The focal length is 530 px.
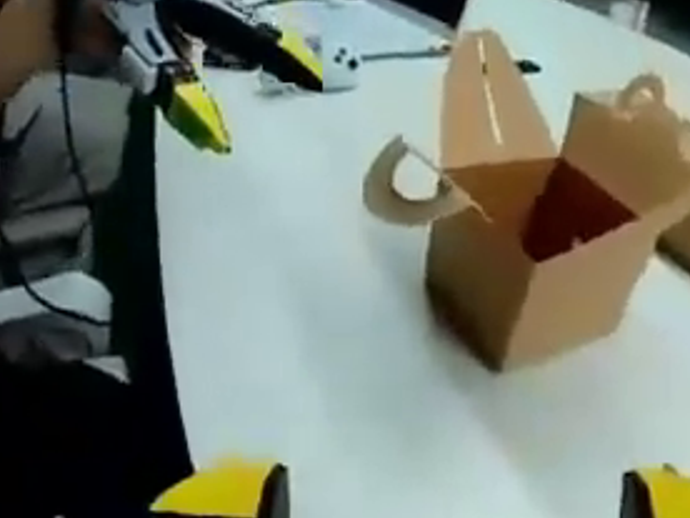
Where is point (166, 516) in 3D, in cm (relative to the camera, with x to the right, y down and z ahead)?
(-3.8, 5.1, 9.2)

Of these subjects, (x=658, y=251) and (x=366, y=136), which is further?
(x=366, y=136)

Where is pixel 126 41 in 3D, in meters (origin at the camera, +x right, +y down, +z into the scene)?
(-0.149, -0.136, 0.303)

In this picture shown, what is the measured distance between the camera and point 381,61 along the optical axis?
723 mm

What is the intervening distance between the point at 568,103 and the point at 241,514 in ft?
2.248

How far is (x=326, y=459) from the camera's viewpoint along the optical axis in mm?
251

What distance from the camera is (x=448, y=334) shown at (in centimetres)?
31.8

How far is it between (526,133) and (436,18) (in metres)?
0.557

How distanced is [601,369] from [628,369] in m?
0.019

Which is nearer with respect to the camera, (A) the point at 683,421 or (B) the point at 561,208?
(A) the point at 683,421

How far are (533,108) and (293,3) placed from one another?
811 millimetres

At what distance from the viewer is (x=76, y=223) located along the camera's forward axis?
2.777 feet

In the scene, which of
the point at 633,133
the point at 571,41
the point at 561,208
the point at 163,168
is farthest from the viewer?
the point at 571,41

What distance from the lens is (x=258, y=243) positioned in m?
0.383

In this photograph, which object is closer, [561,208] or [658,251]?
[561,208]

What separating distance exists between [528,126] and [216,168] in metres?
0.277

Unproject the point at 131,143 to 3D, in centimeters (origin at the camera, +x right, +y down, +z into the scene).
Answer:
(-40.8, -20.4, 91.8)

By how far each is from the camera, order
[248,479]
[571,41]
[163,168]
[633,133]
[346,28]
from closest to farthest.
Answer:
[248,479] < [633,133] < [163,168] < [346,28] < [571,41]

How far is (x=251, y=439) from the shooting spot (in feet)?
0.846

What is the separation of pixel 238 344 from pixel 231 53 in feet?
0.692

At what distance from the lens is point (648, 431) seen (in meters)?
0.253

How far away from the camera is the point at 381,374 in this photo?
29.4 cm

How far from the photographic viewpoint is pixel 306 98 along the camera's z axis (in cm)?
59.9
